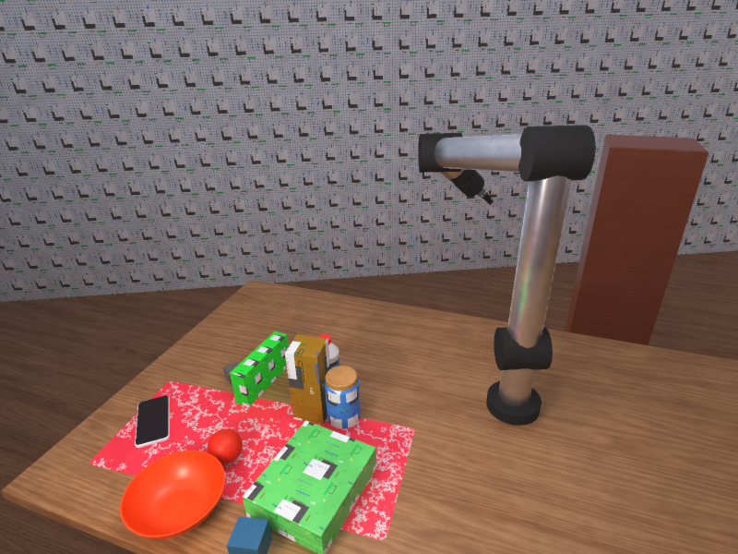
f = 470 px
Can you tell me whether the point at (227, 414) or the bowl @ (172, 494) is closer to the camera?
That would be the bowl @ (172, 494).

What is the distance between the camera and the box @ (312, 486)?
It's about 86 cm away.

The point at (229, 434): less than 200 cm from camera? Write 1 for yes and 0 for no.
1

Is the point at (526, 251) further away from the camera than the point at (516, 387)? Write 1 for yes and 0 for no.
0

